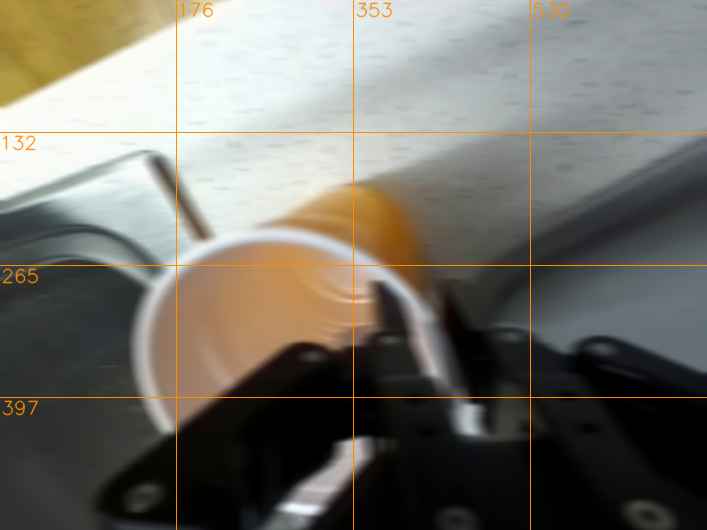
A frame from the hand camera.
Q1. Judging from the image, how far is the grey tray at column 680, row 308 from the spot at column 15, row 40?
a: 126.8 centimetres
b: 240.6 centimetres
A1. a: 126.8 centimetres

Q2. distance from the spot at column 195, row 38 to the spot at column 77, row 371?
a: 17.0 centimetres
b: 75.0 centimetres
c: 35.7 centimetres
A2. c: 35.7 centimetres

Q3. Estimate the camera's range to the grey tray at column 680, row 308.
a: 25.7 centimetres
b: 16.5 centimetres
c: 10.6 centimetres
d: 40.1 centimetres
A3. a: 25.7 centimetres

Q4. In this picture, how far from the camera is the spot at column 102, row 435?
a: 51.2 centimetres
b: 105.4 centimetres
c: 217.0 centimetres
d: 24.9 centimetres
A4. a: 51.2 centimetres

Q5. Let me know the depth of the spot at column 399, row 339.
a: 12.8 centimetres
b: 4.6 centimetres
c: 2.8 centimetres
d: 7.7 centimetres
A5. a: 12.8 centimetres

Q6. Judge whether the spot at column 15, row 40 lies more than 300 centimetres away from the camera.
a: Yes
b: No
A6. b: No

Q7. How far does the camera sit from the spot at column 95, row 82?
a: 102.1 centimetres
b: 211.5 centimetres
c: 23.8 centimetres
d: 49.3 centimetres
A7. c: 23.8 centimetres

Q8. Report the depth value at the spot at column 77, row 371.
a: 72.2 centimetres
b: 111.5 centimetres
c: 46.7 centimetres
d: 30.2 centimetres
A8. c: 46.7 centimetres

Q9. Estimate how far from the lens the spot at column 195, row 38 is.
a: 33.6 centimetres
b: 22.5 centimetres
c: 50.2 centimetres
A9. b: 22.5 centimetres

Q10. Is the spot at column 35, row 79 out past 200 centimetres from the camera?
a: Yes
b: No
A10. b: No

